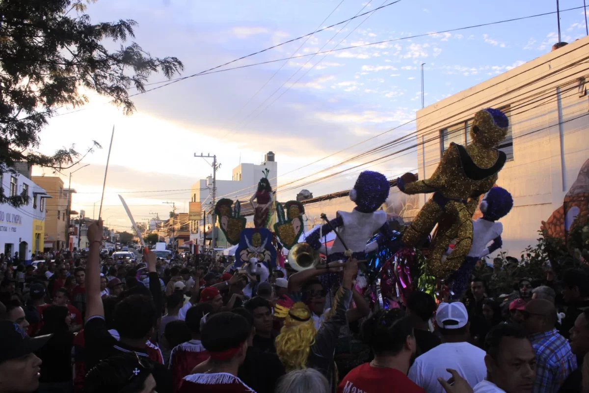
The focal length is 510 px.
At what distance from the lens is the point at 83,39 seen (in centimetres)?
770

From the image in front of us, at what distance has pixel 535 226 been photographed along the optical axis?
15.6m

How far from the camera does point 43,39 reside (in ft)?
25.1

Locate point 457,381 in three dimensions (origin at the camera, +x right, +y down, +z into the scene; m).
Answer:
(0.78, 0.89, 2.46)

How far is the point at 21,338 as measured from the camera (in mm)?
2461

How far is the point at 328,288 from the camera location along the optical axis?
7.05 m

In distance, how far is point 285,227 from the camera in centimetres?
1032

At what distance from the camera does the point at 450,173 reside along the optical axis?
7.77 meters

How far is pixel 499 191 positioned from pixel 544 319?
4852 millimetres

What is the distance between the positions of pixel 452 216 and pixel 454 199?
0.26 m

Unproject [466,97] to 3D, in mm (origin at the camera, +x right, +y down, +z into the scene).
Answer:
(6084, -3525, 18141)

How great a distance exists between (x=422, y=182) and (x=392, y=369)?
18.1ft

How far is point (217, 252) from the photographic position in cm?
3594

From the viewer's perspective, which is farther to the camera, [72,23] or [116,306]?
[72,23]

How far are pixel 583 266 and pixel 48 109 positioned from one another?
862 cm

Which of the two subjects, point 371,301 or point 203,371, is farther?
point 371,301

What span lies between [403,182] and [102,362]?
7.09m

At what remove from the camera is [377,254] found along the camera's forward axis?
834 centimetres

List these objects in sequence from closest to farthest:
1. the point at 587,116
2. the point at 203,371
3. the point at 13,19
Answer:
the point at 203,371, the point at 13,19, the point at 587,116

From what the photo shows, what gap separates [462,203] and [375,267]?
1689 mm

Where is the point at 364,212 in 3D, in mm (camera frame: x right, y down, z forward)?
(1053, 240, 7699)

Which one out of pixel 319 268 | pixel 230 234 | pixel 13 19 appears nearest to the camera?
pixel 319 268

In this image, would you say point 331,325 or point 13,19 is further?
point 13,19
